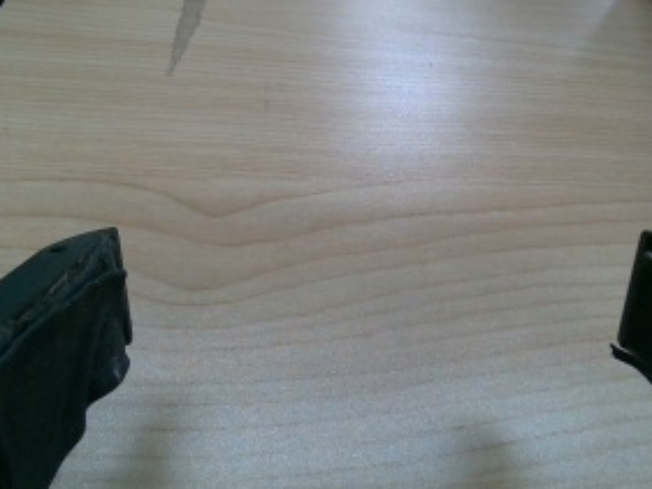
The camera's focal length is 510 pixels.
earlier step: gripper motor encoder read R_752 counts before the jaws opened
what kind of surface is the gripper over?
a light wood-look tabletop

From this vantage point, how far off is the surface at (x=476, y=274) (centimetres)? Roughly is fine.
14 centimetres.

Would you say the grey scuff at pixel (x=191, y=19) lies more than 40 centimetres from where the camera is? Reply YES or NO.
NO.

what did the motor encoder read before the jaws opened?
R_752 counts

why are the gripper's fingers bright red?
they aren't red, the gripper's fingers are black.

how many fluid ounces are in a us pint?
there are 16 us fluid ounces in a us pint.

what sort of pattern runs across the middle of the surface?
wavy wood grain lines

